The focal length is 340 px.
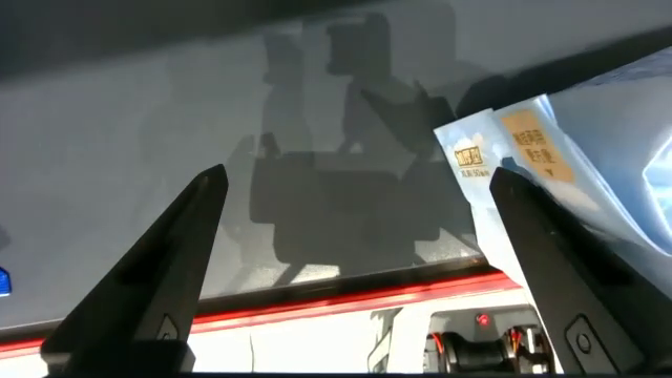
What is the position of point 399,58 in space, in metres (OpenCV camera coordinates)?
(0.030, -0.067, 0.169)

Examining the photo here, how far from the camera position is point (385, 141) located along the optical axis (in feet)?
0.555

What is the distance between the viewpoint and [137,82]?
0.178 m

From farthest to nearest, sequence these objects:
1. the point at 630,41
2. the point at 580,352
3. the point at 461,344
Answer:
the point at 461,344
the point at 630,41
the point at 580,352

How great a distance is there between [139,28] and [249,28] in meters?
0.059

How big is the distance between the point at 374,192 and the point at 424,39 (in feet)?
0.259

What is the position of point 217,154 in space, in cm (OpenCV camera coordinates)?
(-6.1, -2.0, 17.4)

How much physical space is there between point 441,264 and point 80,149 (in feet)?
0.645

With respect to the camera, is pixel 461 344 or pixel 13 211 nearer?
pixel 13 211

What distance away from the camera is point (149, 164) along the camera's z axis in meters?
0.177

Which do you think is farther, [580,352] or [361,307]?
[361,307]

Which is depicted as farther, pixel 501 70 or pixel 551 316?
pixel 501 70

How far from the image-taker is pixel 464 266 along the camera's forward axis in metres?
0.170

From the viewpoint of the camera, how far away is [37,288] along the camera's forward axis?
180 mm

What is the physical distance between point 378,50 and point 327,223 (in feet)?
0.293

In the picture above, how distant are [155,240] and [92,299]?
0.019 meters

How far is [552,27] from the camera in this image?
0.541ft

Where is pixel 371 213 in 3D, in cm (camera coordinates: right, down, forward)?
(1.6, 1.0, 16.9)

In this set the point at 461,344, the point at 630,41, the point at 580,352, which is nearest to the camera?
the point at 580,352

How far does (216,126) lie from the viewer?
17.5cm

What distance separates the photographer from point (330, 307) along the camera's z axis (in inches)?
6.78

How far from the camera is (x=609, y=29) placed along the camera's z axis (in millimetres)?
164

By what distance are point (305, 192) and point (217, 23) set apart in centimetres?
9.8
